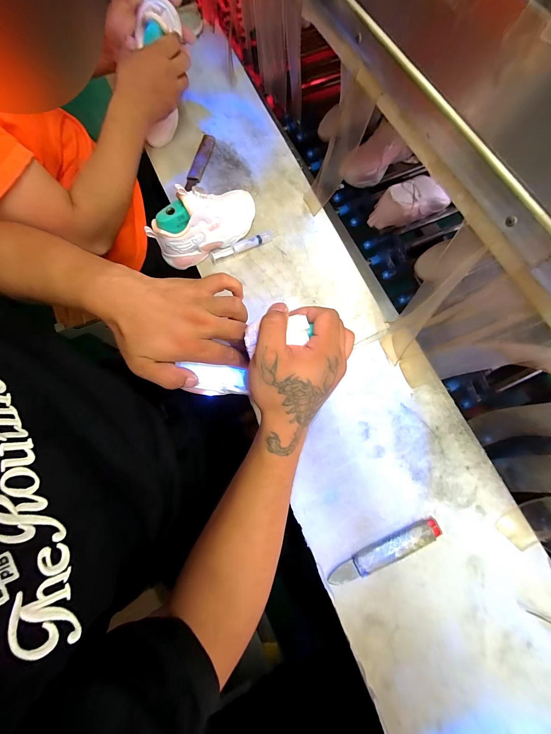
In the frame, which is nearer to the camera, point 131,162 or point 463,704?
point 463,704

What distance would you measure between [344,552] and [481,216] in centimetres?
44.3

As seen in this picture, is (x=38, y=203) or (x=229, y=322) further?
(x=38, y=203)

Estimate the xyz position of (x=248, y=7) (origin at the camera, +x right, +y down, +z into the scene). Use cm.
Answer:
(-6.7, -93.2, 64.7)

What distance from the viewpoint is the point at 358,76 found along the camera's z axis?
13.39 inches

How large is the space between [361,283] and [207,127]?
1.686ft

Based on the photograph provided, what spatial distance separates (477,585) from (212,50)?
1.197m

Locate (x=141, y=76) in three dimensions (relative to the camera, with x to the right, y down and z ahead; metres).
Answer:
(-0.210, -0.459, 0.400)

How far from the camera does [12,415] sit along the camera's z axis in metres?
0.228

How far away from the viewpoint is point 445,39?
0.251m

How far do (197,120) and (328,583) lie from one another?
2.989 feet

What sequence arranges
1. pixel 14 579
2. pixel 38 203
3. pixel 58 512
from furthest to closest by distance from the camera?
pixel 38 203, pixel 58 512, pixel 14 579

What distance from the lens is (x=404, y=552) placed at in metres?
0.380

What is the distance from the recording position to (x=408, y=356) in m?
0.447

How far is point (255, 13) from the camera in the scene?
64.9cm

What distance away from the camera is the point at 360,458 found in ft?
1.368

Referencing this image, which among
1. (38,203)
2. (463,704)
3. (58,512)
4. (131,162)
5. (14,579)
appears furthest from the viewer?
(131,162)

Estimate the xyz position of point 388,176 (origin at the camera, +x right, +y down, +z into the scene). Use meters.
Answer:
(0.264, -0.441, 0.603)

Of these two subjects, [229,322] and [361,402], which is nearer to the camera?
[229,322]

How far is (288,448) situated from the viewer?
0.260m

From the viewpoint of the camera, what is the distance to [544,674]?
35.7 cm

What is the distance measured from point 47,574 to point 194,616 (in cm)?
12.8

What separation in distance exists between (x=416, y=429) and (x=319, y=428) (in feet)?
0.490
